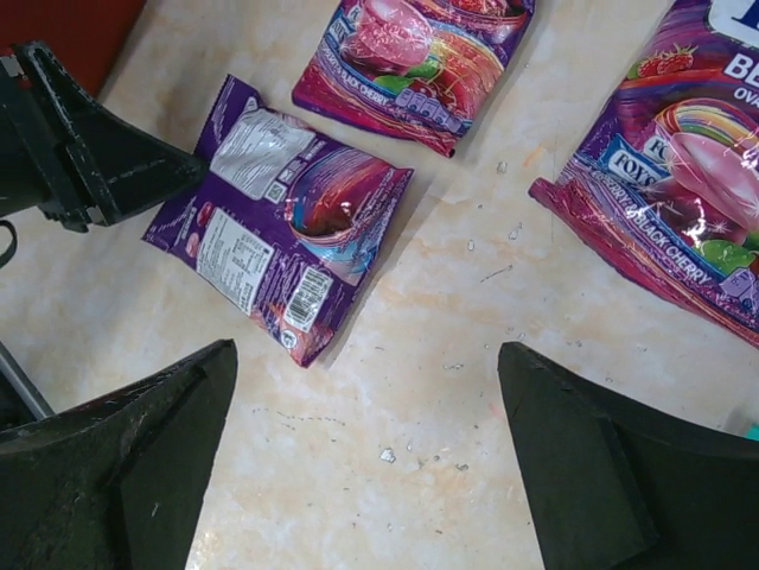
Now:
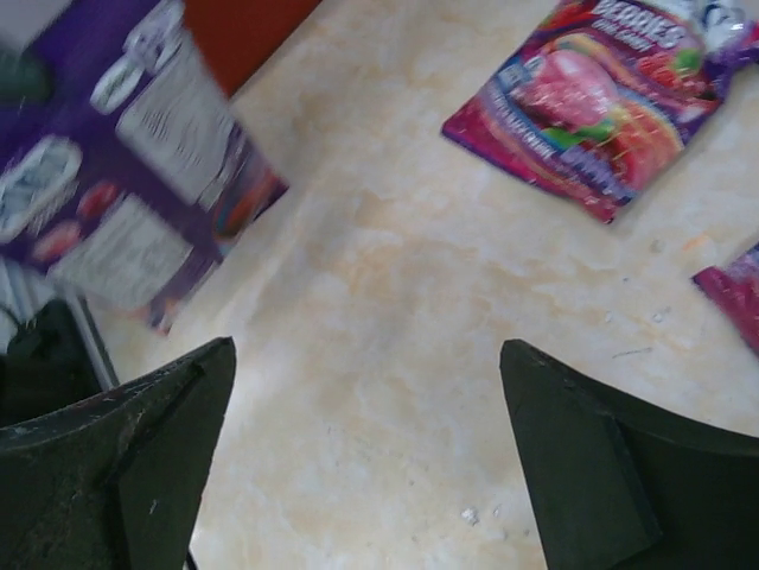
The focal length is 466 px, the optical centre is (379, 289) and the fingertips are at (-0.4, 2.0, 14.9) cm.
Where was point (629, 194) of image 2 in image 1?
[464, 123]
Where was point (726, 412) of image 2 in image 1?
[581, 307]
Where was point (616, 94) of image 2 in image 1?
[430, 28]
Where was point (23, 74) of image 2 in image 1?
out of view
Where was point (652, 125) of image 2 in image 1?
[472, 51]
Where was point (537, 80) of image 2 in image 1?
[360, 29]
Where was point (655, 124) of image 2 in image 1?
[473, 49]
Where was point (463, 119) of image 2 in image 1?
[307, 84]
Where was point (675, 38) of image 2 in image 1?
out of view
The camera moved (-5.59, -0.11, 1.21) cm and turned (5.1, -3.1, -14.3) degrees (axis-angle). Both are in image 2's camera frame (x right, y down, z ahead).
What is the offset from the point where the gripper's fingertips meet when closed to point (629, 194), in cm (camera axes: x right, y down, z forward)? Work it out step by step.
Same point in image 1: (464, 123)
Lens distortion: small
Without the rotation = (464, 123) rotated by (-5.1, 3.1, 14.3) degrees = (521, 195)
Disparity in x = 521 - 629 = -108 px
Pixels from centre = 521 - 379 = 142 px
Depth = (focal length * move right - pixels from centre * move ahead) / disparity = (466 * (-5.59) - 142 * 1.21) / (-108) = (-2604.94 - 171.82) / (-108) = -2776.76 / (-108) = 25.7 cm
Right of the camera: about 14.0 cm
Down from the camera: about -5.3 cm
From the fingertips = (right, down, depth) - fingertips = (14.0, -5.3, 25.7) - (-0.4, 2.0, 14.9) = (14.4, -7.3, 10.8) cm
Between the fingers? no
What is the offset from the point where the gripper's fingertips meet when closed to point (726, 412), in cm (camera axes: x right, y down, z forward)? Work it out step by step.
Same point in image 1: (581, 307)
Lens distortion: small
Without the rotation = (581, 307) rotated by (-5.1, 3.1, 14.3) degrees = (598, 404)
Disparity in x = 598 - 726 = -128 px
Pixels from centre = 598 - 379 = 219 px
Depth = (focal length * move right - pixels from centre * move ahead) / disparity = (466 * (-5.59) - 219 * 1.21) / (-128) = (-2604.94 - 264.99) / (-128) = -2869.93 / (-128) = 22.4 cm
Right of the camera: about 17.0 cm
Down from the camera: about 6.0 cm
From the fingertips = (right, down, depth) - fingertips = (17.0, 6.0, 22.4) - (-0.4, 2.0, 14.9) = (17.4, 4.0, 7.5) cm
Between the fingers? no
